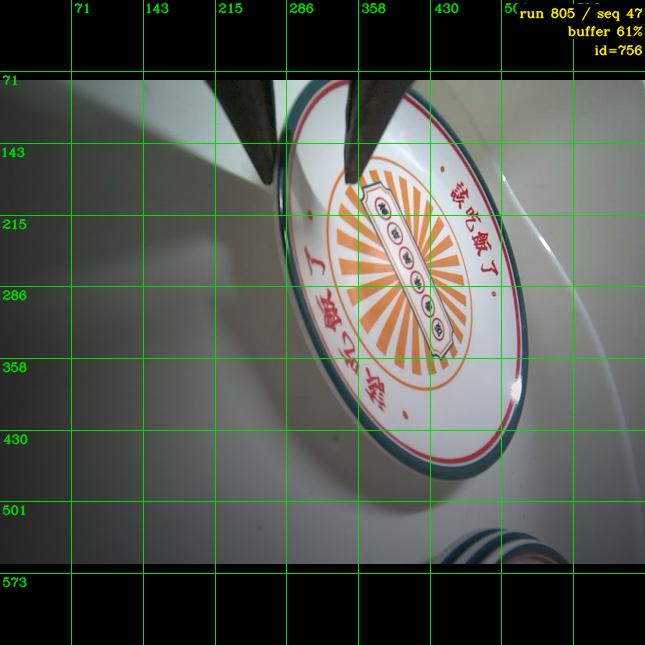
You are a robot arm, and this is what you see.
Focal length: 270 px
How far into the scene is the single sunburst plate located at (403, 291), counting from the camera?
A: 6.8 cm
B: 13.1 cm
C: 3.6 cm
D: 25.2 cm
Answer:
B: 13.1 cm
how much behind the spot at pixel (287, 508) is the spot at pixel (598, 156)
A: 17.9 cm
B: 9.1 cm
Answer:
B: 9.1 cm
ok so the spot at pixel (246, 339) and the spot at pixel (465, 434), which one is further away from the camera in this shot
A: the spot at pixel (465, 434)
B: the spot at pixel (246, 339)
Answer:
A: the spot at pixel (465, 434)
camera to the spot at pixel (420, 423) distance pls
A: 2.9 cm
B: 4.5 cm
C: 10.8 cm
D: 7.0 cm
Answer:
C: 10.8 cm
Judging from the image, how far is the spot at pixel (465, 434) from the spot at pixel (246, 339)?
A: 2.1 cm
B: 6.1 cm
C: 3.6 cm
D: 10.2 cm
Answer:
D: 10.2 cm
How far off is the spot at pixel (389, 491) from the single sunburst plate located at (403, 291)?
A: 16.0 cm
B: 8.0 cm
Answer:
B: 8.0 cm
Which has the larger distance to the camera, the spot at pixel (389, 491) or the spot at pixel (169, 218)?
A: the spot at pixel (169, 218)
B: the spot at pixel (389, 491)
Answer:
B: the spot at pixel (389, 491)
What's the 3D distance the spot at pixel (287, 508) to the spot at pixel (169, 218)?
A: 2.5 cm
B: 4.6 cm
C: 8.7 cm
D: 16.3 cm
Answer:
C: 8.7 cm
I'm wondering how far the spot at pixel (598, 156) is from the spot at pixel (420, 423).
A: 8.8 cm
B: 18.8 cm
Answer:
B: 18.8 cm
